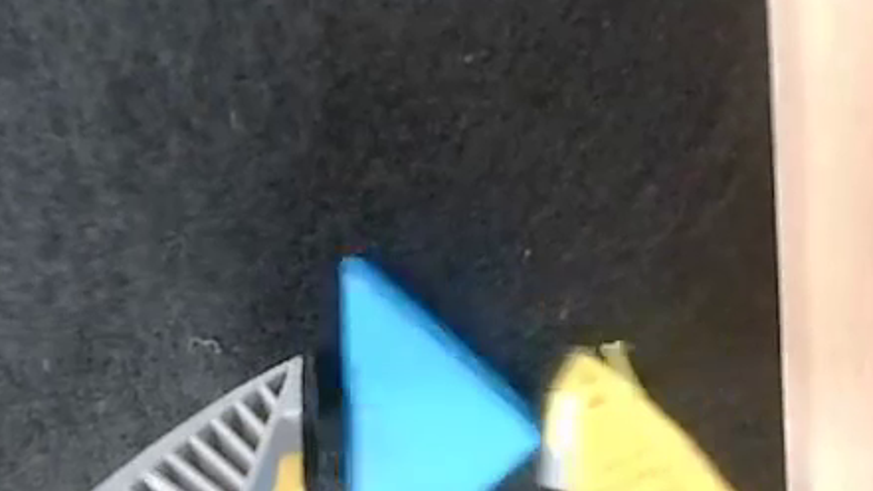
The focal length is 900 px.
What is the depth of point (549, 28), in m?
0.103
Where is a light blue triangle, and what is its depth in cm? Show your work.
Location: (420, 422)
Endpoints: (340, 426), (534, 421)
Apparent size = sqrt((534 - 340)^2 + (426 - 421)^2) = 194 px
True size: about 2.5 cm
Distance from the camera = focal length * true size / apparent size = 900 * 2.5 / 194 = 11.6 cm
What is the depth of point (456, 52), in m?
0.105
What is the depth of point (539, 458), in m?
0.124
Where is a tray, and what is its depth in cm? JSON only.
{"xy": [820, 185], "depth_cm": 10.4}
